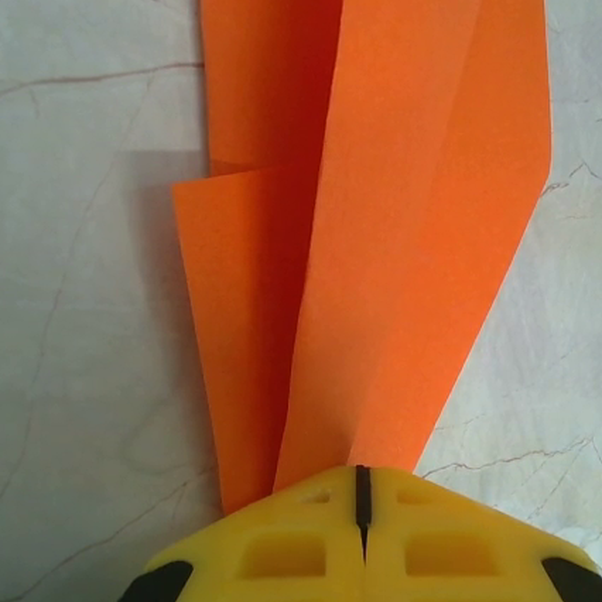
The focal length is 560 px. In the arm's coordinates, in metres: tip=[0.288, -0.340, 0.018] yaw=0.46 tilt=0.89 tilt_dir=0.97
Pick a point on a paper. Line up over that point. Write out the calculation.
Paper: at (396, 204)
Where the gripper would land: (341, 491)
Gap right in the picture ≈ 0.004 m
Gap up in the picture ≈ 0.049 m
Picture right, in the arm's axes = (cos(yaw), sin(yaw)) = (cos(0.46), sin(0.46)) = (0.896, 0.444)
Picture up, in the arm's axes = (-sin(yaw), cos(yaw)) = (-0.444, 0.896)
Move = gap right * picture right + gap up * picture up = 0.004 * (0.896, 0.444) + 0.049 * (-0.444, 0.896) = (-0.018, 0.046) m
New position = tip + move = (0.288, -0.340) + (-0.018, 0.046) = (0.270, -0.294) m
Length of the move = sqrt((-0.018)^2 + 0.046^2) = 0.049 m
Lined up before moving (within 0.02 m)? 0.049 >= 0.02, so no
